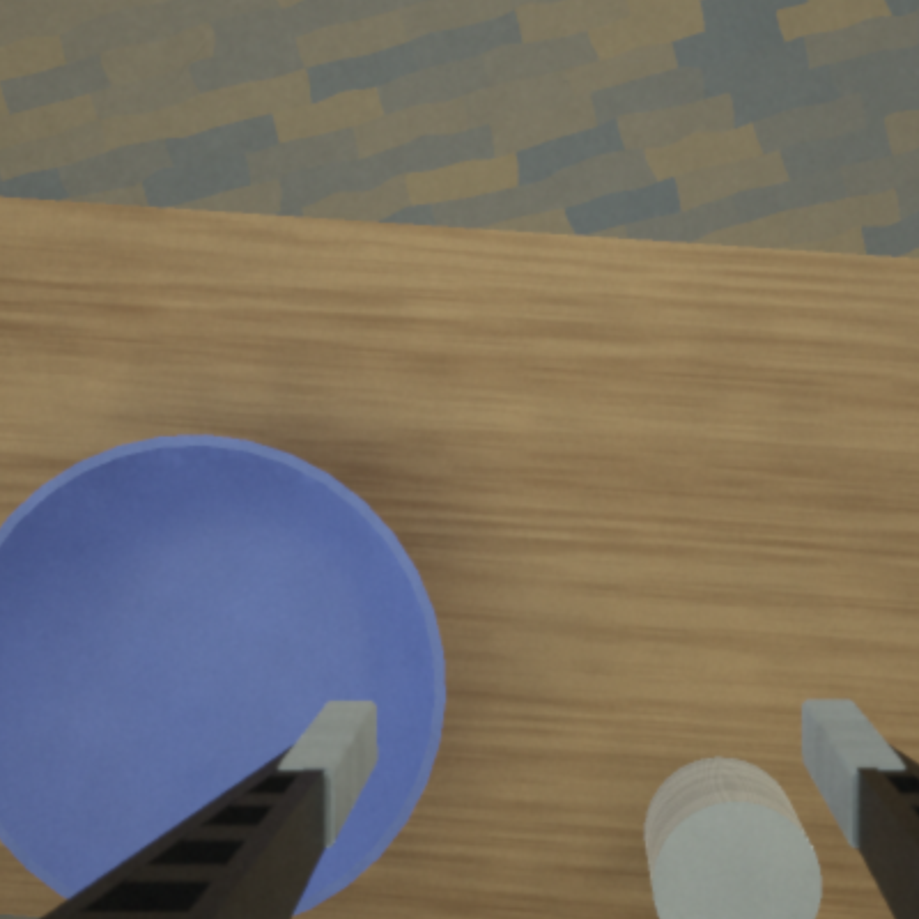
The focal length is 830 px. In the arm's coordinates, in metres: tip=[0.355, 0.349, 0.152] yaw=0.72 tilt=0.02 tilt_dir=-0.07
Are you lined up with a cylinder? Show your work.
Cylinder: pixel (729, 848)
Spot straight below the gripper: (580, 566)
Gap right in the image ≈ 0.042 m
Gap up in the image ≈ -0.075 m
Image right, in the arm's axes = (cos(yaw), sin(yaw)) = (cos(0.72), sin(0.72)) = (0.752, 0.659)
Image up, in the arm's axes = (-sin(yaw), cos(yaw)) = (-0.659, 0.752)
Move = gap right · image right + gap up · image up = 0.042 · (0.752, 0.659) + (-0.075) · (-0.659, 0.752) = (0.081, -0.029) m
Goal = tip + move = (0.355, 0.349) + (0.081, -0.029) = (0.436, 0.320) m
Length of the move = √(0.081² + (-0.029)²) = 0.086 m
Lined up (within 0.02 m)? 0.086 ≥ 0.02, so no
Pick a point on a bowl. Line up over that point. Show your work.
Bowl: pixel (184, 653)
Spot straight below the gripper: (580, 566)
Gap right in the image ≈ -0.125 m
Gap up in the image ≈ -0.026 m
Image right, in the arm's axes = (cos(yaw), sin(yaw)) = (cos(0.72), sin(0.72)) = (0.752, 0.659)
Image up, in the arm's axes = (-sin(yaw), cos(yaw)) = (-0.659, 0.752)
Move = gap right · image right + gap up · image up = -0.125 · (0.752, 0.659) + (-0.026) · (-0.659, 0.752) = (-0.077, -0.102) m
Goal = tip + move = (0.355, 0.349) + (-0.077, -0.102) = (0.278, 0.247) m
Length of the move = √((-0.077)² + (-0.102)²) = 0.128 m
Lined up to begin with (within 0.02 m)? 0.128 ≥ 0.02, so no
